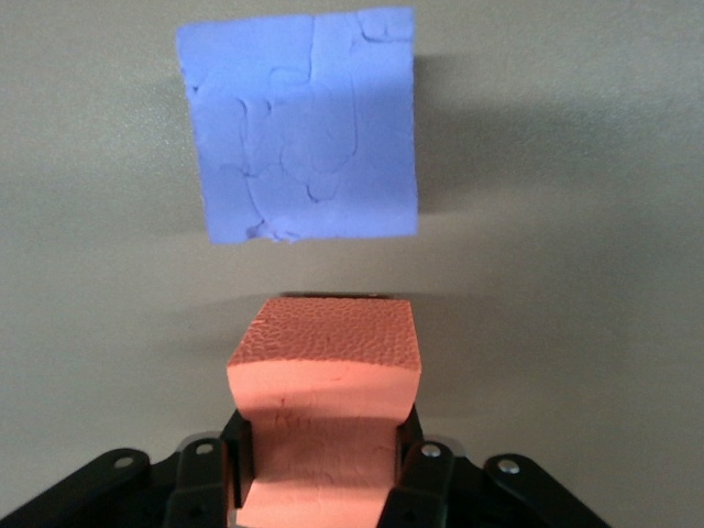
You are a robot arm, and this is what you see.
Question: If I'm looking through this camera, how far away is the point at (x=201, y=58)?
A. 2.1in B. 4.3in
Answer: B

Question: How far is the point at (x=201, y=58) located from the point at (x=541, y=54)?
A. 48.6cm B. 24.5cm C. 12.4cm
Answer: C

